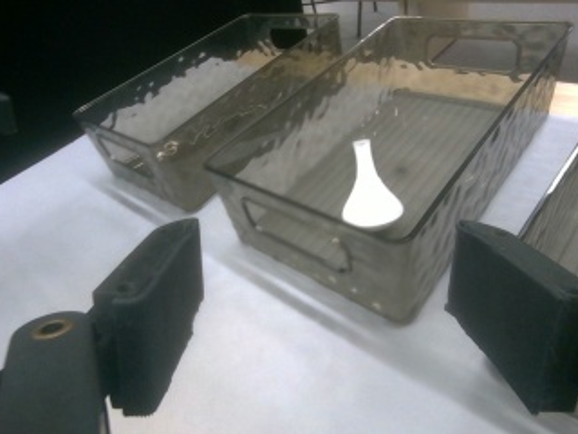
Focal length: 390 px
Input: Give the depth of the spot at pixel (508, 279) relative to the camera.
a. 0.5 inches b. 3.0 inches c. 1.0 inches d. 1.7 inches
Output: b. 3.0 inches
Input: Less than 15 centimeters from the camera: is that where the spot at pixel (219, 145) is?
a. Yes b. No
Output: b. No
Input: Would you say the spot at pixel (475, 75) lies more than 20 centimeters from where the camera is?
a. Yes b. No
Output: a. Yes
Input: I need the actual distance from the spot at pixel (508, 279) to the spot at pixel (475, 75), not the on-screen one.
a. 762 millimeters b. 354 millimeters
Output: b. 354 millimeters
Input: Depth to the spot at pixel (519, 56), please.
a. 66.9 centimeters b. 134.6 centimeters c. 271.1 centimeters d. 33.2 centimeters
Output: d. 33.2 centimeters
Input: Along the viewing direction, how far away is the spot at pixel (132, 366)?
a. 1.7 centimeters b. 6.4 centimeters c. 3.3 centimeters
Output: b. 6.4 centimeters
